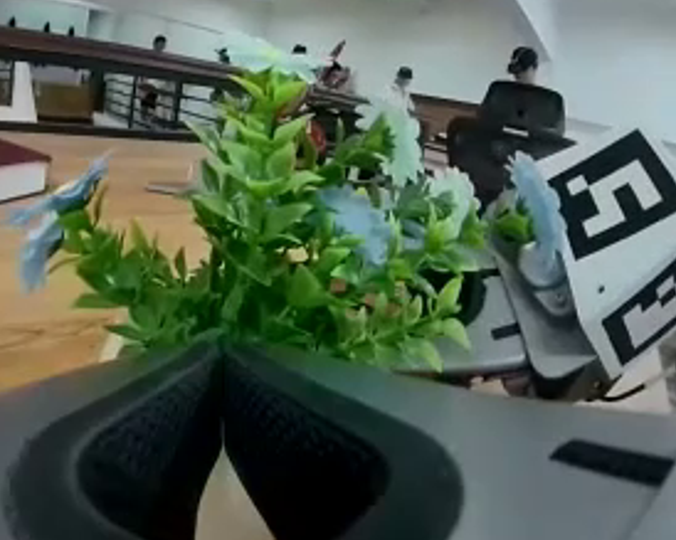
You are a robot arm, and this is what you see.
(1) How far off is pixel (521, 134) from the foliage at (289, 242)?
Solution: 139.7 centimetres
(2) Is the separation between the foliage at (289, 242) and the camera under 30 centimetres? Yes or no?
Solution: Yes
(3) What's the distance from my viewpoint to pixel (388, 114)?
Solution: 12.1 centimetres
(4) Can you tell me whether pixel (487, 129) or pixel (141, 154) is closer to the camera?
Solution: Pixel (141, 154)
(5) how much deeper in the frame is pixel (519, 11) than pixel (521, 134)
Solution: 154.3 centimetres
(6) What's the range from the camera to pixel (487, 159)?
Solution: 138.1 centimetres
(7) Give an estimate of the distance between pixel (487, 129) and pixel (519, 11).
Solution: 248.0 centimetres
